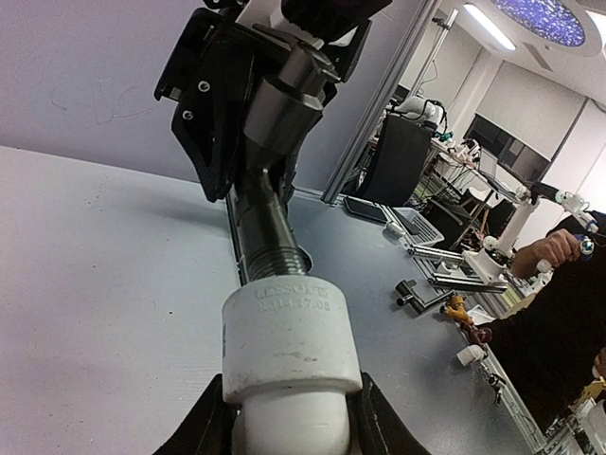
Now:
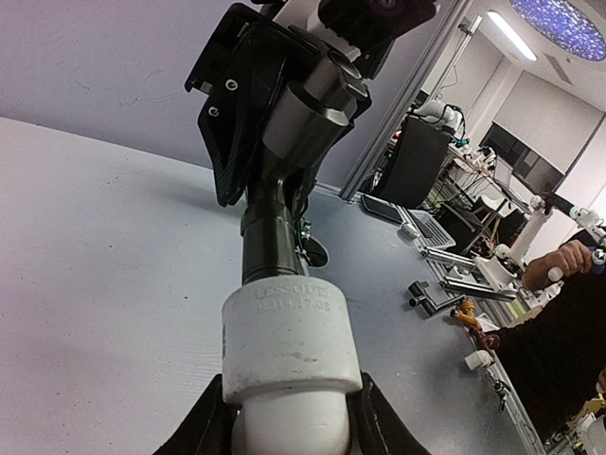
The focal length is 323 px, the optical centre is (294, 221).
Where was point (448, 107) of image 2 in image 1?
[428, 102]
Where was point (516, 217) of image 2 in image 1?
[504, 207]
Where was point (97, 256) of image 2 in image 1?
[81, 277]
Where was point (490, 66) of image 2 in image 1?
[469, 59]
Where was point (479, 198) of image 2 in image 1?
[467, 190]
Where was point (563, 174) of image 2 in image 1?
[549, 161]
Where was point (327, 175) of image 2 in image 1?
[307, 179]
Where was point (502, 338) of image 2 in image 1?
[494, 331]
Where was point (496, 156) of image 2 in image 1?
[480, 148]
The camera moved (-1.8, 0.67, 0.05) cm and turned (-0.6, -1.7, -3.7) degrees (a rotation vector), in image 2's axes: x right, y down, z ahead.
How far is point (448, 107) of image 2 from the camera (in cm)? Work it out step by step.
In image 1: (428, 102)
Lens distortion: too large to triangulate
Depth by eye ≈ 186.6 cm
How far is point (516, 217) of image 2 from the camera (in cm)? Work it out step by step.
In image 1: (504, 207)
Lens distortion: too large to triangulate
Depth by eye ≈ 329.4 cm
